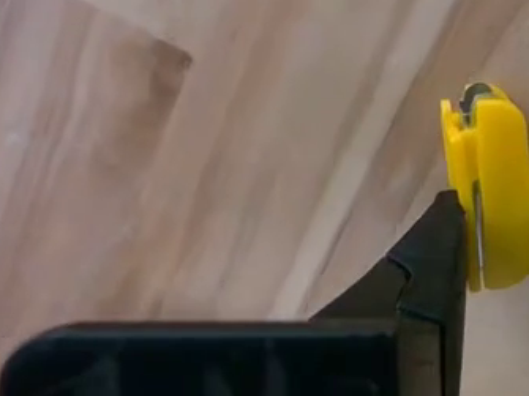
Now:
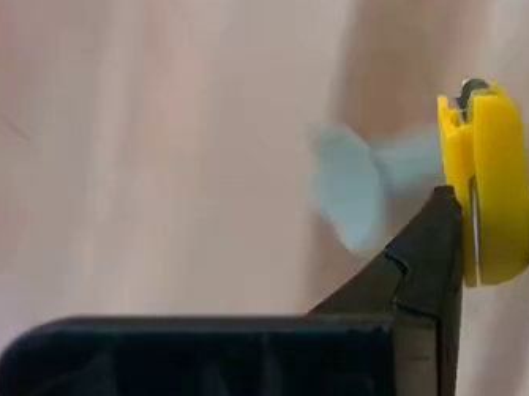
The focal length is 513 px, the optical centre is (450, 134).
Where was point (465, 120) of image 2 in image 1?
moved
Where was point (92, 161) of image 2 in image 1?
out of view
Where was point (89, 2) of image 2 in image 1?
out of view
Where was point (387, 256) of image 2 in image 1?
on the gripper
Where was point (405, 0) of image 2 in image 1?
out of view
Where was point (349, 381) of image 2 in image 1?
on the gripper
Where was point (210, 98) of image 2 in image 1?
out of view
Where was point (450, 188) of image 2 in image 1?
on the gripper
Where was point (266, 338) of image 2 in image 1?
on the gripper
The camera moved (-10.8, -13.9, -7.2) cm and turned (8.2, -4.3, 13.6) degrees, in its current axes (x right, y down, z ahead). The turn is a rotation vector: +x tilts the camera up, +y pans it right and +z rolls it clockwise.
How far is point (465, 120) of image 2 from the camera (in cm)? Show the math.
In image 1: it moved, so can't triangulate
Depth by eye ~ 10.3 cm
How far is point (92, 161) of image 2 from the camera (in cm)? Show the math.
In image 1: out of view, so can't triangulate
Depth by eye ~ 17.4 cm
